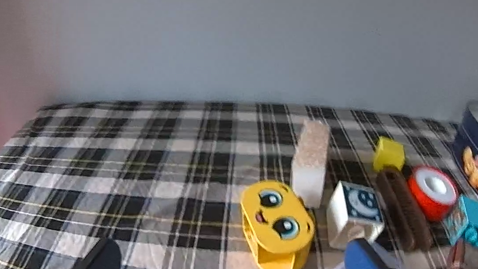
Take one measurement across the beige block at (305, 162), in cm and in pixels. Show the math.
Physical size ≈ 2.6 cm
Edges: (292, 161), (326, 165)
Size in the image = √((326 − 292)² + (165 − 161)²) = 34 px
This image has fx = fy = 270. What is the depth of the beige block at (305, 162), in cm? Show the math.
Depth = focal length × physical size ÷ size in the image = 270 × 2.6 ÷ 34 = 20.6 cm
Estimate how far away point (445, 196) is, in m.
0.19
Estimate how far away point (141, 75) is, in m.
0.35
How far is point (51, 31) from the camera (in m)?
0.31
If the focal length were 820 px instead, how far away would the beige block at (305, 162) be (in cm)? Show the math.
Depth = focal length × physical size ÷ size in the image = 820 × 2.6 ÷ 34 = 62.7 cm
